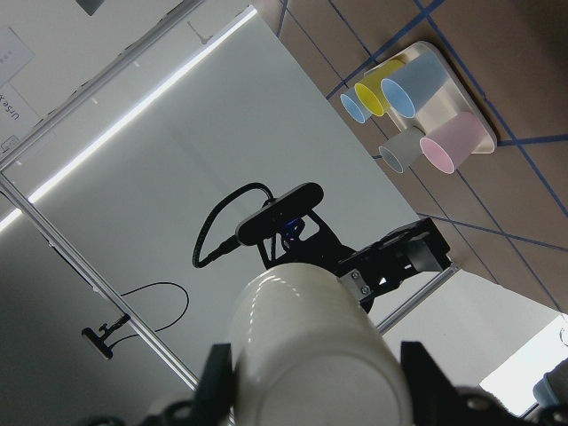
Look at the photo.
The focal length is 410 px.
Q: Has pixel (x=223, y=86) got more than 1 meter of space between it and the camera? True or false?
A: True.
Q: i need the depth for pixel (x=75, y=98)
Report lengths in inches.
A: About 47.3 inches from the camera.
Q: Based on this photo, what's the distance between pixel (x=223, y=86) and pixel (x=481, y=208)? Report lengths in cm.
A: roughly 183.3 centimeters
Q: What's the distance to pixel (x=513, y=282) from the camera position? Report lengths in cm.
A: About 106.3 centimeters.
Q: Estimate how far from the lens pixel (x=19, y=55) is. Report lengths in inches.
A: About 89.9 inches.
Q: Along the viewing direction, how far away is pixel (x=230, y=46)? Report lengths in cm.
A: It's roughly 237.2 centimeters from the lens.
